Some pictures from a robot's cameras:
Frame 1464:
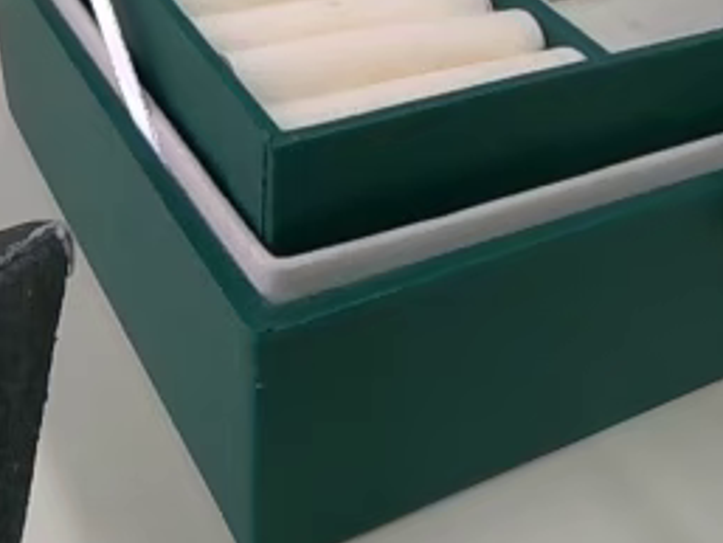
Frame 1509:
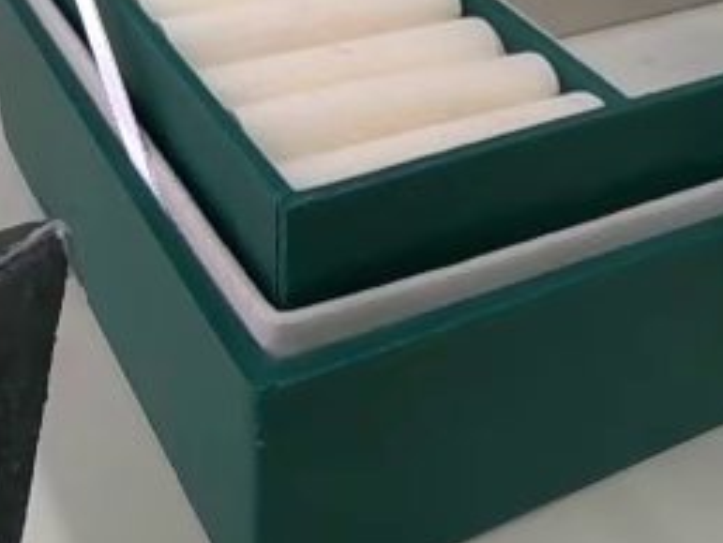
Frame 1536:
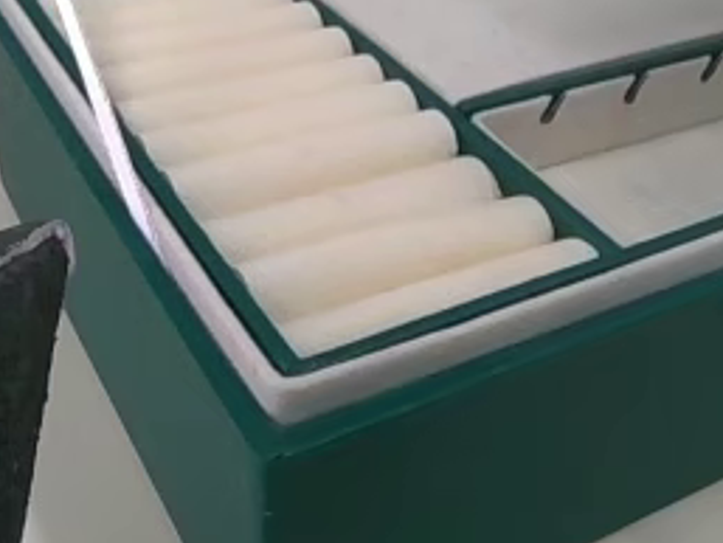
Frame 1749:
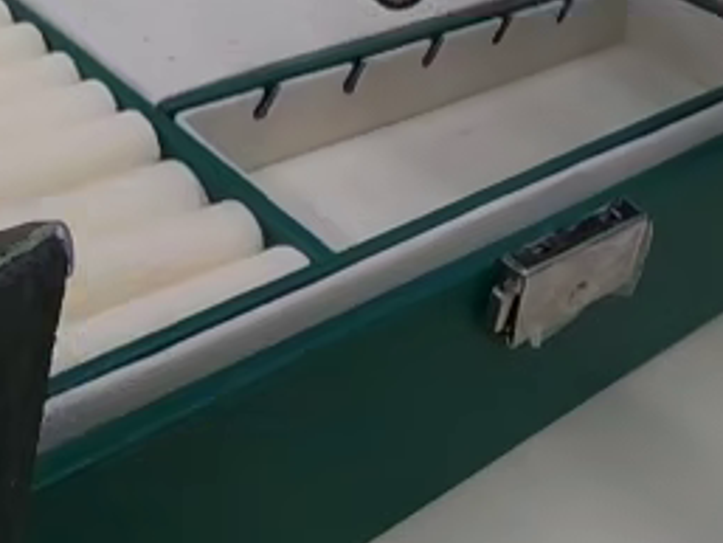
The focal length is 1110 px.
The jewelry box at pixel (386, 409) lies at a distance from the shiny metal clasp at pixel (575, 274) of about 1.5 inches.
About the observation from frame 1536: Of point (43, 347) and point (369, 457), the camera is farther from point (369, 457).
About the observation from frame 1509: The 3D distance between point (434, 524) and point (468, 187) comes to 2.5 inches.
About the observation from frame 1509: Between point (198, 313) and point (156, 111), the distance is 1.6 inches.
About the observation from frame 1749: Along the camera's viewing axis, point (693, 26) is 10.8 inches out.
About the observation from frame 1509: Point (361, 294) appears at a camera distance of 6.3 inches.
